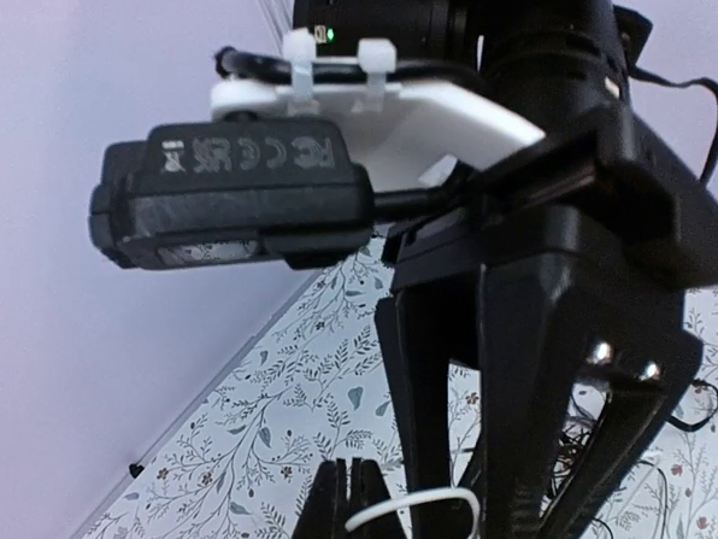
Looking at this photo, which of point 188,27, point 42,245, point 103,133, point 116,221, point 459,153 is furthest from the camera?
point 188,27

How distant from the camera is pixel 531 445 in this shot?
0.066 meters

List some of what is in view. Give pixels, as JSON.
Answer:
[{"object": "thin white cable", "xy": [431, 493]}]

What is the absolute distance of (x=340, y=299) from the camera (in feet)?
1.980

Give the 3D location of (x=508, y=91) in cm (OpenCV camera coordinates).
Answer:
(4.4, -5.2, 10.8)

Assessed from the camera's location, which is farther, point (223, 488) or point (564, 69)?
point (223, 488)

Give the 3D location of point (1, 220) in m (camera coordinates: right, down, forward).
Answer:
(-0.383, -0.053, 0.323)

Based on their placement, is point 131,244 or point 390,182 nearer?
point 131,244

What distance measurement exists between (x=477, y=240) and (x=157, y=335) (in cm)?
51.4

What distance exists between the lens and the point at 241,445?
1.475ft

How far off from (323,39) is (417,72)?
0.246 feet

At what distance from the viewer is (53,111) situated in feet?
1.138

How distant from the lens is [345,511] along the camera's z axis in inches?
2.95

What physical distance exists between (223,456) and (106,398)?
17.4 cm

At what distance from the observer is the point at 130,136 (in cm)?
42.8

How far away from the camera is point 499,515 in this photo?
0.232 feet

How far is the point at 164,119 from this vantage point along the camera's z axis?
45.7 cm

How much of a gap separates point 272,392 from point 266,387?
0.046ft
